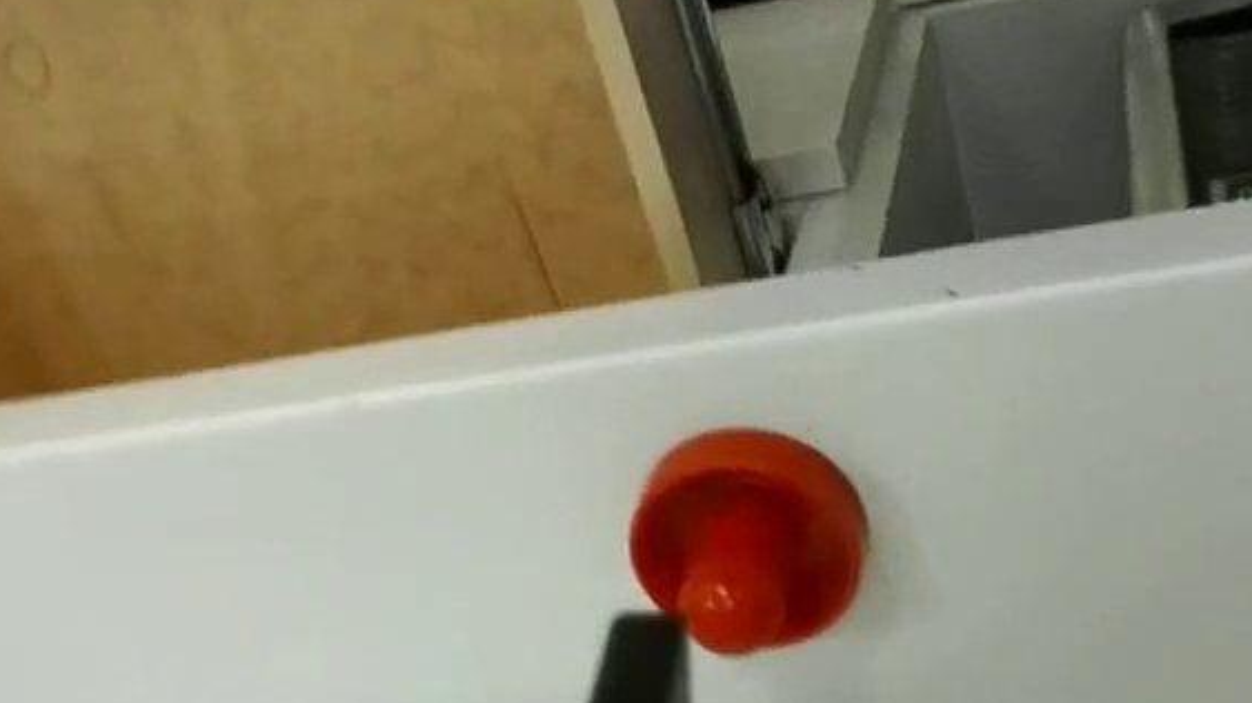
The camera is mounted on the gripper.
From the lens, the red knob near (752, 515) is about 50.7 cm away.
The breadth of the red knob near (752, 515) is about 7.5 cm.
